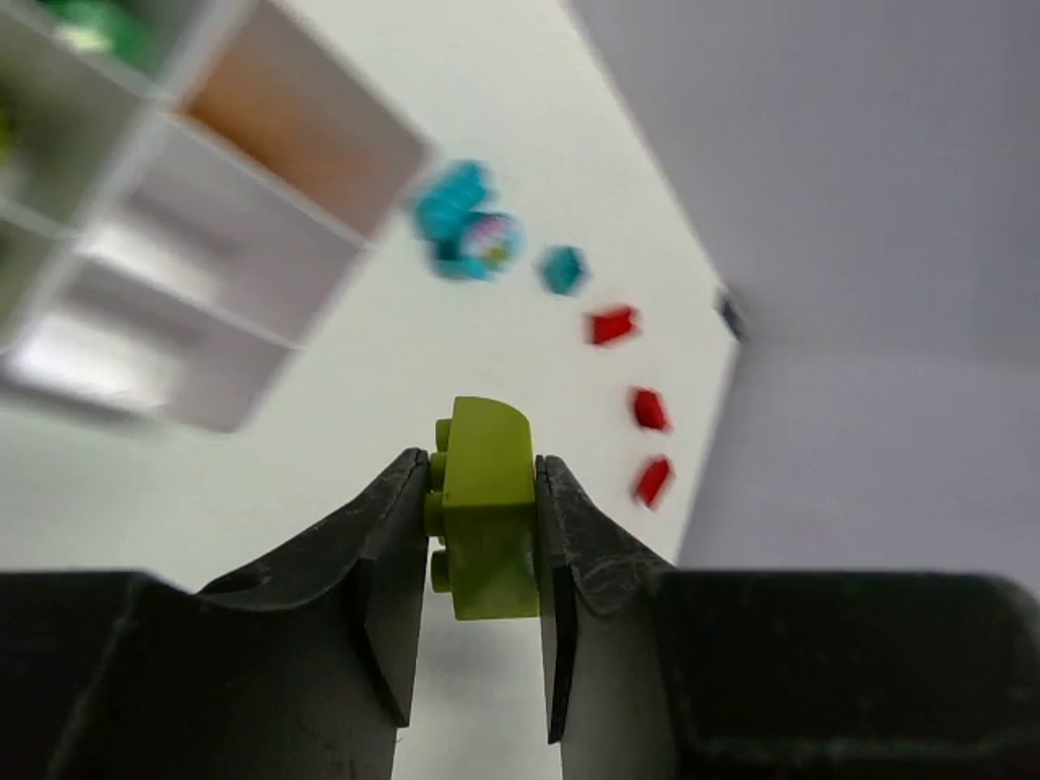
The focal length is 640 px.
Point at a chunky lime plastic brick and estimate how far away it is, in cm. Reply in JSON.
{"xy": [485, 512], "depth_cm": 12.6}
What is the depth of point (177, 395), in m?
0.33
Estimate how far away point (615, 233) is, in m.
0.65
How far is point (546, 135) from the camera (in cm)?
54.1
